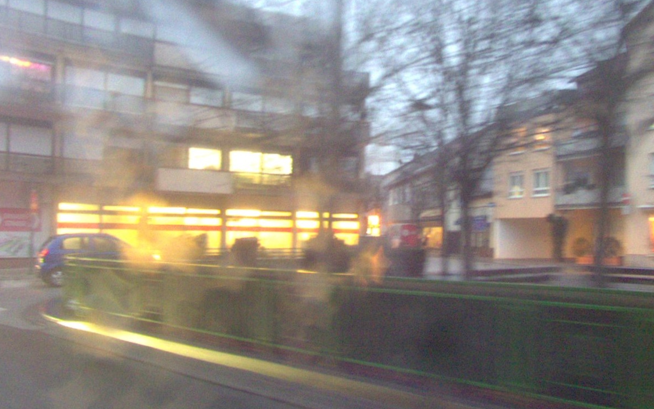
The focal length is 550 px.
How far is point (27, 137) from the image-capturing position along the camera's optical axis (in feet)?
81.1

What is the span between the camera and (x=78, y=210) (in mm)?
26066

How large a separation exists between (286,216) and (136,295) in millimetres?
22568

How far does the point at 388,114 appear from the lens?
11.4 m

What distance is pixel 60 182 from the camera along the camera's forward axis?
78.5 ft

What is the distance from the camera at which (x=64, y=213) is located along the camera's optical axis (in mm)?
25734

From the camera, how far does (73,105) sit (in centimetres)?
2592

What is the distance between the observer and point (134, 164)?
29705 millimetres

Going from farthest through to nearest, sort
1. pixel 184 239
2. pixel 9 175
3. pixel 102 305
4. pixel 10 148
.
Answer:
pixel 184 239 > pixel 10 148 > pixel 9 175 > pixel 102 305

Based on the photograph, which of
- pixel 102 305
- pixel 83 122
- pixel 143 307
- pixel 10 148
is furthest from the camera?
pixel 83 122

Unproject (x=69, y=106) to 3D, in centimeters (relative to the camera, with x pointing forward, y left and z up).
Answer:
(2580, 1174, 431)

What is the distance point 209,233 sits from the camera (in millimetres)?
29170

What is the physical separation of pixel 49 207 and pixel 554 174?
2640 centimetres

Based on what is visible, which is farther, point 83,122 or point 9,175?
point 83,122

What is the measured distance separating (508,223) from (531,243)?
2.06 meters

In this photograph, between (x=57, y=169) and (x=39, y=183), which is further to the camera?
(x=57, y=169)

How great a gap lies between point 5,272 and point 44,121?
6.59m

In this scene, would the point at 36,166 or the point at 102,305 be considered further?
the point at 36,166

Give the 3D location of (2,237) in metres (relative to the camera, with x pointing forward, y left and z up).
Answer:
(24.14, 13.84, -1.37)

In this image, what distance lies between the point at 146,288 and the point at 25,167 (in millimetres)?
15900

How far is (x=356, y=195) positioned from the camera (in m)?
31.8

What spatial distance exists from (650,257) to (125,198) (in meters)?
25.1

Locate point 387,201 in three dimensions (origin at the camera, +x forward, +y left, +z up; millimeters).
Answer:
(39078, -4272, 161)
